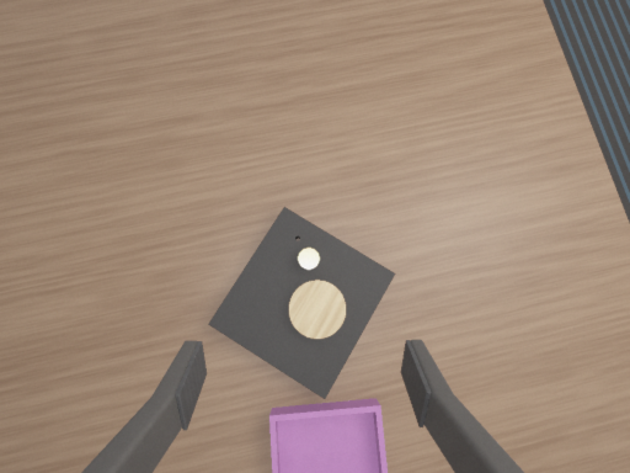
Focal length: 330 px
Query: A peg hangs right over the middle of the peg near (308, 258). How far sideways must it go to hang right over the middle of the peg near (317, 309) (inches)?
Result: 1.8 inches
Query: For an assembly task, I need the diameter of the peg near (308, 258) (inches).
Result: 0.7 inches
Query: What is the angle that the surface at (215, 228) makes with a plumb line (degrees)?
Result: 90 deg
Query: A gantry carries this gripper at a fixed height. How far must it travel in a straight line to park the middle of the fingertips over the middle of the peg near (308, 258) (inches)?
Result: 2.1 inches
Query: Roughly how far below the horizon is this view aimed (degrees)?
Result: 80 deg
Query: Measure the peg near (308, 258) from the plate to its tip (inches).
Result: 0.4 inches
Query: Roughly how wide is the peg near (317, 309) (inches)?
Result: 2.0 inches
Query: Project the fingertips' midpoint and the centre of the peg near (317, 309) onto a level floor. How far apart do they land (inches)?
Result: 0.5 inches
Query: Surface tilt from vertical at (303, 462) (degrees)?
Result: 90 deg
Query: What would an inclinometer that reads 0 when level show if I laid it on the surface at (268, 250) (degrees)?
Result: 0 deg
